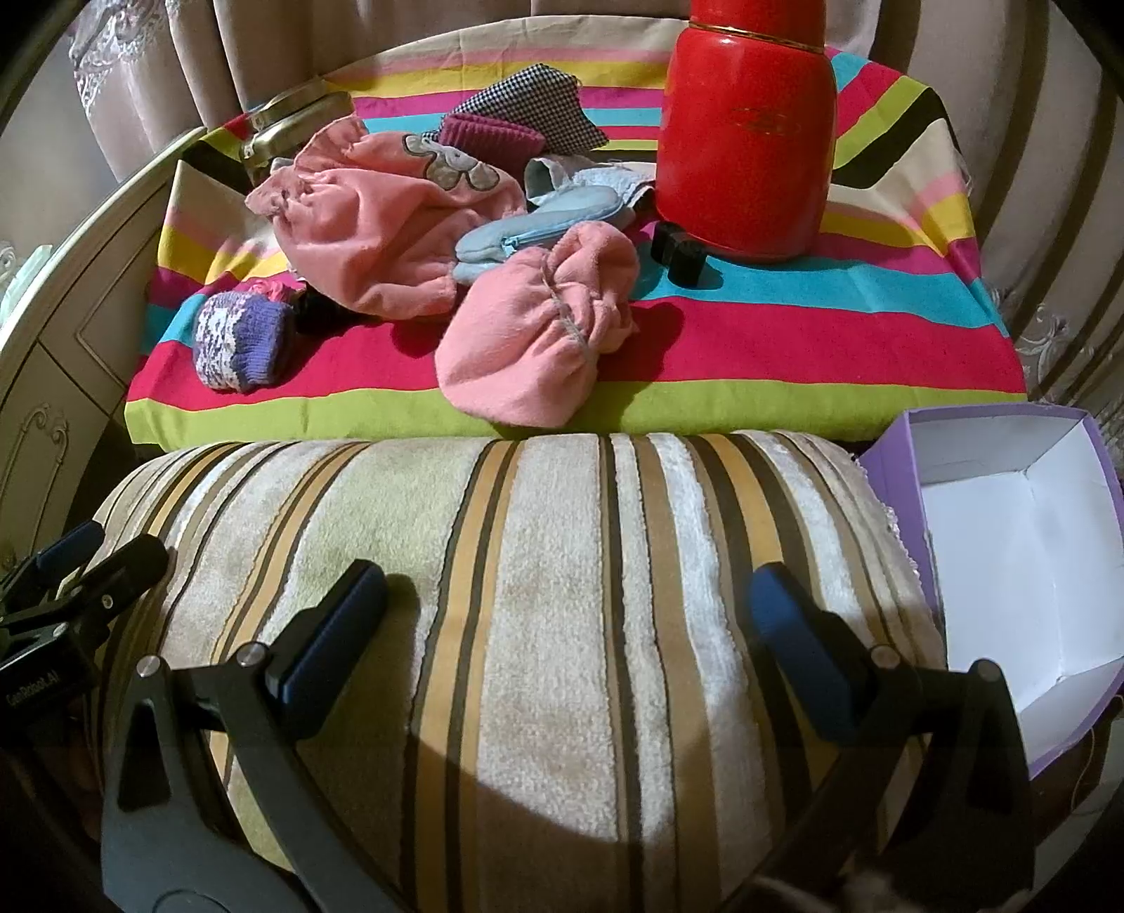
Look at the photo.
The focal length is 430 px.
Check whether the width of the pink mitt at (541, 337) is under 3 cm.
No

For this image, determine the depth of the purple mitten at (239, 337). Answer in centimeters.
Close to 23.7 cm.

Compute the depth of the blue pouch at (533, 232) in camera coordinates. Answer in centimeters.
Its depth is about 20.9 cm.

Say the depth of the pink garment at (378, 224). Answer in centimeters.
Roughly 20.7 cm from the viewpoint.

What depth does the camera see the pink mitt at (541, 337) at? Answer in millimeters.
Estimated at 181 mm.

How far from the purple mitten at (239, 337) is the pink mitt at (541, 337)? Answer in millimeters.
They're about 232 mm apart.

